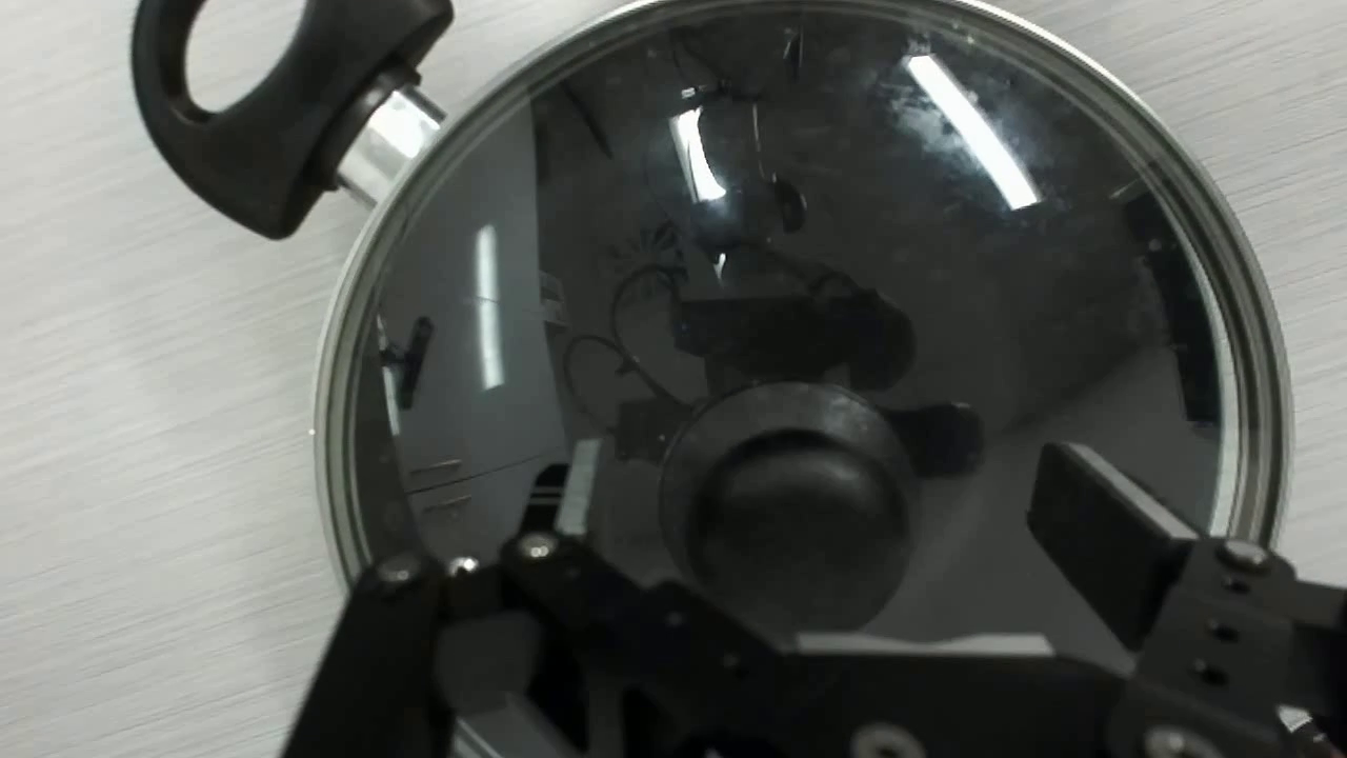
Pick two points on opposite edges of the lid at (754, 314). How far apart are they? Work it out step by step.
True size: about 23.1 cm
Opposite edges: (343, 287), (1278, 349)
Apparent size = sqrt((1278 - 343)^2 + (349 - 287)^2) = 937 px
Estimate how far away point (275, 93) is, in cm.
19.6
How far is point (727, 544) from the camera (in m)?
0.153
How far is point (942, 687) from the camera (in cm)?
9.1
